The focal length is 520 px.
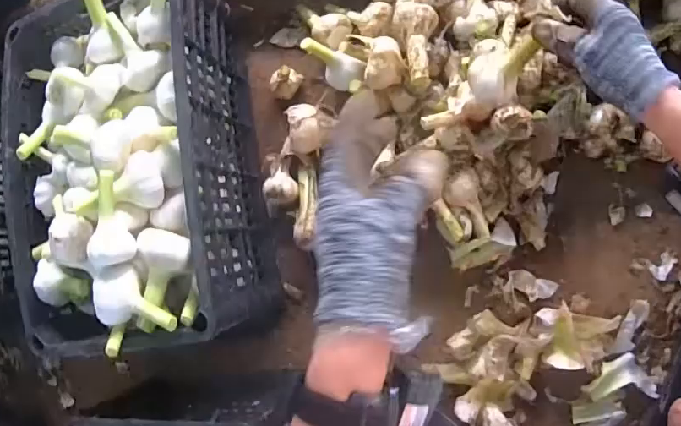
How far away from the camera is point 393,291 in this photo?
0.949ft

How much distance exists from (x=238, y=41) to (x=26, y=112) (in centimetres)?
34.2

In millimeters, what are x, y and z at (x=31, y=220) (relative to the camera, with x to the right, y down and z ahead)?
(-439, 16, 636)

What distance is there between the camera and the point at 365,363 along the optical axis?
0.948ft

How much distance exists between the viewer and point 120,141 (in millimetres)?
543

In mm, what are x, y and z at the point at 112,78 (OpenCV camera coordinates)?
(-285, -155, 577)

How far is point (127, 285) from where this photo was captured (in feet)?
1.769

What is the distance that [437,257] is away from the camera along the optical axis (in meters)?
0.689

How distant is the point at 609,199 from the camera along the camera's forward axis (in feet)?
2.160

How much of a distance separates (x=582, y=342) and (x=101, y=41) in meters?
0.745

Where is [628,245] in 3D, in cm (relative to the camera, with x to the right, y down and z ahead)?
(40.2, 5.1, 65.4)

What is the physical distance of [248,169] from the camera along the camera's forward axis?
0.729 m

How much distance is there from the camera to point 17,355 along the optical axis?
0.924m

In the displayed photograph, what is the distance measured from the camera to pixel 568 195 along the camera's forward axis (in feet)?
2.182
